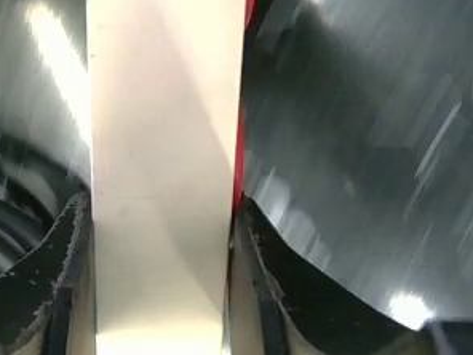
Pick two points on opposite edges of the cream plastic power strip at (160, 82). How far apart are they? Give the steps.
Physical span ≈ 2.7 cm
Edges: (90, 82), (240, 82)
Span in pixels = 240 - 90 = 150 px
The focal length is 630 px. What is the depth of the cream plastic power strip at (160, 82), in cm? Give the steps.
Depth = focal length * physical span / span in pixels = 630 * 2.7 / 150 = 11.3 cm
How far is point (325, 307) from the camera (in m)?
0.08
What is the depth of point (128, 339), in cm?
13.7
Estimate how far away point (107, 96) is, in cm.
11.4
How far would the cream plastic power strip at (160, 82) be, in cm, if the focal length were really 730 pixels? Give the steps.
Depth = focal length * physical span / span in pixels = 730 * 2.7 / 150 = 13.1 cm
